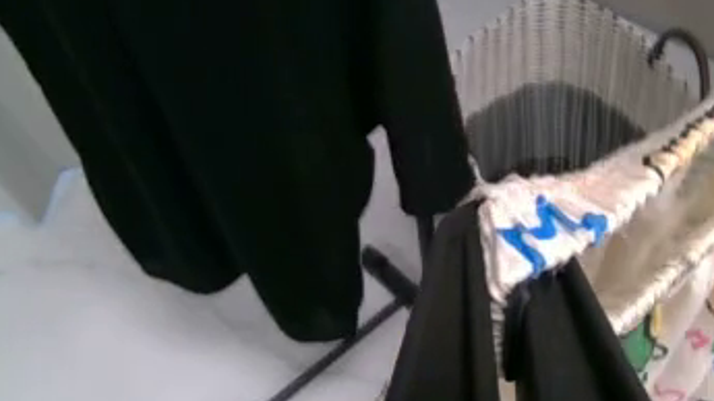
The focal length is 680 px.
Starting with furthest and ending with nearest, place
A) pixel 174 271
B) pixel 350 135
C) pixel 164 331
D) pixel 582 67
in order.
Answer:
pixel 164 331 > pixel 582 67 > pixel 174 271 > pixel 350 135

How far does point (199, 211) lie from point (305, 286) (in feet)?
0.43

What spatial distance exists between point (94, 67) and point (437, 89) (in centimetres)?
26.3

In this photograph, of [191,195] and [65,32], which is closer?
[65,32]

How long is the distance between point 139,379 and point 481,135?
0.71 meters

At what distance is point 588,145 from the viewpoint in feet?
3.73

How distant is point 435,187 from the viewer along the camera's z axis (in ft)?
1.78

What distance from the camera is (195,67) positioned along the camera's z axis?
0.50 meters

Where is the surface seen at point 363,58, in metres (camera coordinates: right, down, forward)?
(0.006, -0.101, 0.498)

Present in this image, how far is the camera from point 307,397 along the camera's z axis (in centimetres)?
112.7

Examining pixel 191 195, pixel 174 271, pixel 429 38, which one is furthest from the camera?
pixel 174 271

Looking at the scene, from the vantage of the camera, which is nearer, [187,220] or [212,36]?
[212,36]

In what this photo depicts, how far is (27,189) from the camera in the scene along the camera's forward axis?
1.38m

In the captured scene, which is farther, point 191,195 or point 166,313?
point 166,313

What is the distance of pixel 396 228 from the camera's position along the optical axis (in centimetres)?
132.0

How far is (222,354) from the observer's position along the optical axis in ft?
3.94

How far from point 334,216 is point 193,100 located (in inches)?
6.69

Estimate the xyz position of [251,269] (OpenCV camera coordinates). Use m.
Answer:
(-0.104, 0.072, 0.699)

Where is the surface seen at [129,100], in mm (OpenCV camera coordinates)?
(-181, -80, 577)

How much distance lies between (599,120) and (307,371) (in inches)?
25.24

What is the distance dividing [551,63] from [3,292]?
108.2 centimetres

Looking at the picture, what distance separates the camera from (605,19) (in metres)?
0.97

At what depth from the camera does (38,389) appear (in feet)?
3.95
